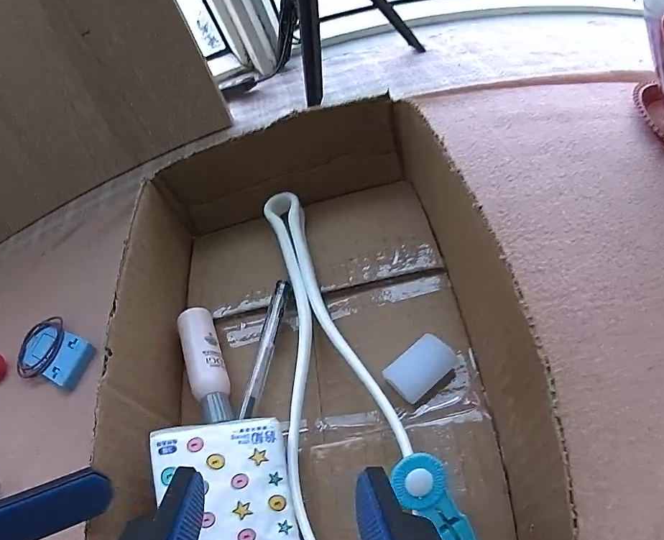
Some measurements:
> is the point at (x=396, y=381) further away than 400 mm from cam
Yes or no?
No
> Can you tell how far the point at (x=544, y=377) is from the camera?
129 mm
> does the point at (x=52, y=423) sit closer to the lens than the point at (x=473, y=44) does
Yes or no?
Yes
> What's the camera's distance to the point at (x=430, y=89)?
376 mm
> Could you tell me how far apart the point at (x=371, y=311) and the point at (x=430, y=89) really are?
247 mm
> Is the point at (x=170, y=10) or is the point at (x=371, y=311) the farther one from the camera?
The point at (x=170, y=10)
